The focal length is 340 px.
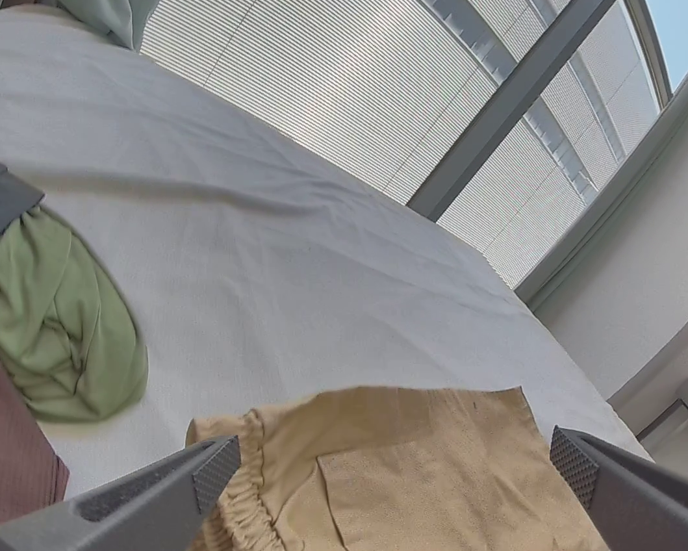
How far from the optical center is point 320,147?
4.027ft

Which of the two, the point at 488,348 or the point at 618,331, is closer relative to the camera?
the point at 488,348

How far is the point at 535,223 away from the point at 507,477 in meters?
1.747

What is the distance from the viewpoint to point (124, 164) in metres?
0.350

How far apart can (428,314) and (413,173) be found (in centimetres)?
103.1

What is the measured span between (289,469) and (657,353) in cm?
214.0

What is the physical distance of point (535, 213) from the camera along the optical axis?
165.7cm

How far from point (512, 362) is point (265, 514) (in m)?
0.629

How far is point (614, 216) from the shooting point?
5.382ft

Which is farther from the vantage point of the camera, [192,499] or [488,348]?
[488,348]

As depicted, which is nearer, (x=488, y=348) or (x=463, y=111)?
(x=488, y=348)

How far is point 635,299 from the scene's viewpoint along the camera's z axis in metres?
1.496

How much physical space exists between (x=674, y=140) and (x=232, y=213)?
2.486 metres

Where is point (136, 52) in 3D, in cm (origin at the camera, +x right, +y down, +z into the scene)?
(-59.3, -60.7, 75.8)

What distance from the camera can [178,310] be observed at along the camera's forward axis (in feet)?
0.868

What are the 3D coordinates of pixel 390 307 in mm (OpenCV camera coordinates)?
(68, 48, 495)

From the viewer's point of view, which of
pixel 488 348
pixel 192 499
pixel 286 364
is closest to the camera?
pixel 192 499

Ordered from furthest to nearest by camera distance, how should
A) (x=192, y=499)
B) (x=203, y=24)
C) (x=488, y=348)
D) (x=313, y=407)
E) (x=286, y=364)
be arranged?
(x=203, y=24), (x=488, y=348), (x=286, y=364), (x=313, y=407), (x=192, y=499)

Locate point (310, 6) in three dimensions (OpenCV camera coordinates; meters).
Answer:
(-0.127, -0.835, 0.879)

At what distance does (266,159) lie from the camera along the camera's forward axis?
68.5 cm

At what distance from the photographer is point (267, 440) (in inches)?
6.05

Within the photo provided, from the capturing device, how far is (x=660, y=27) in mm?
1114

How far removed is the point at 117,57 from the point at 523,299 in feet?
7.324
